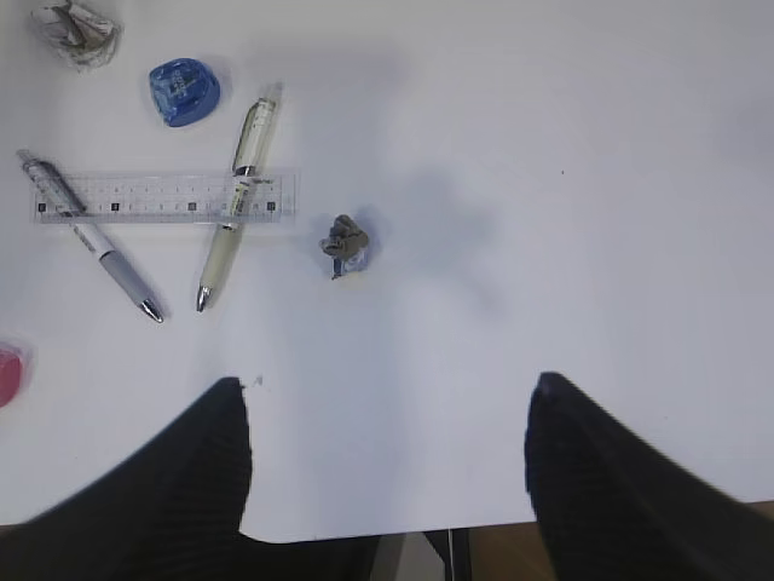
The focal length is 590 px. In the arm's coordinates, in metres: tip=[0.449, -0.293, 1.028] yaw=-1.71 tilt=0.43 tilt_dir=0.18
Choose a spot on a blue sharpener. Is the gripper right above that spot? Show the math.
Blue sharpener: pixel (184, 85)
Where the gripper would land: (432, 300)
Gap right in the picture ≈ -0.152 m
Gap up in the picture ≈ 0.133 m
Picture right, in the arm's axes = (cos(yaw), sin(yaw)) = (cos(-1.71), sin(-1.71)) = (-0.139, -0.990)
Picture up, in the arm's axes = (-sin(yaw), cos(yaw)) = (0.990, -0.139)
Move = gap right × picture right + gap up × picture up = -0.152 × (-0.139, -0.990) + 0.133 × (0.990, -0.139) = (0.153, 0.132) m
Target = tip + move = (0.449, -0.293) + (0.153, 0.132) = (0.602, -0.161) m
Distance to move = √(0.153² + 0.132²) = 0.202 m
Lined up (within 0.02 m)? 0.202 ≥ 0.02, so no
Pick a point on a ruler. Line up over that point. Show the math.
Ruler: pixel (116, 199)
Where the gripper would land: (432, 300)
Gap right in the picture ≈ -0.201 m
Gap up in the picture ≈ 0.065 m
Picture right, in the arm's axes = (cos(yaw), sin(yaw)) = (cos(-1.71), sin(-1.71)) = (-0.139, -0.990)
Picture up, in the arm's axes = (-sin(yaw), cos(yaw)) = (0.990, -0.139)
Move = gap right × picture right + gap up × picture up = -0.201 × (-0.139, -0.990) + 0.065 × (0.990, -0.139) = (0.092, 0.190) m
Target = tip + move = (0.449, -0.293) + (0.092, 0.190) = (0.541, -0.103) m
Distance to move = √(0.092² + 0.190²) = 0.211 m
Lined up before the move (within 0.02 m)? 0.211 ≥ 0.02, so no
